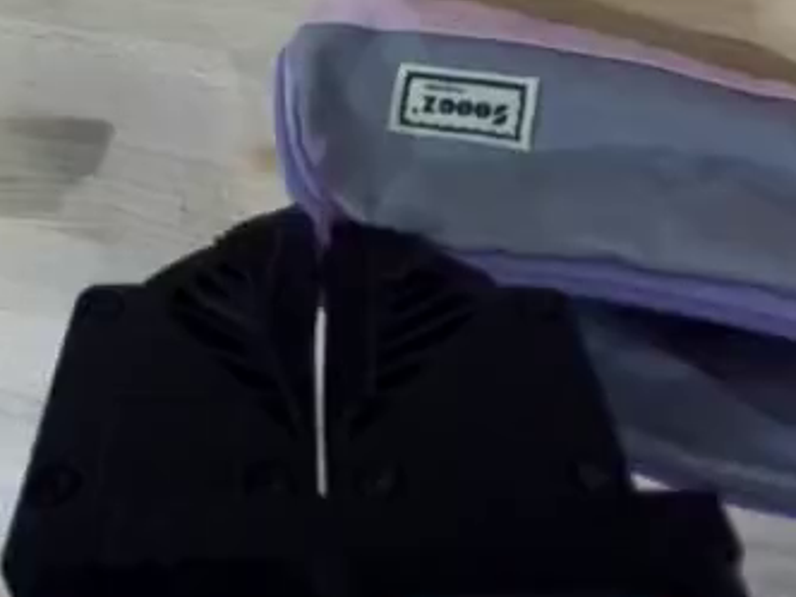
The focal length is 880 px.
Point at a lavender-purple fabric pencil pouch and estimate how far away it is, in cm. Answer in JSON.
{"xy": [775, 228], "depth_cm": 22.1}
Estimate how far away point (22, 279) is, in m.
0.38
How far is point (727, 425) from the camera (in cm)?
24.1
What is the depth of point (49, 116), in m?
0.34
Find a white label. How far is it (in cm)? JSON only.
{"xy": [456, 101], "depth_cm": 24.5}
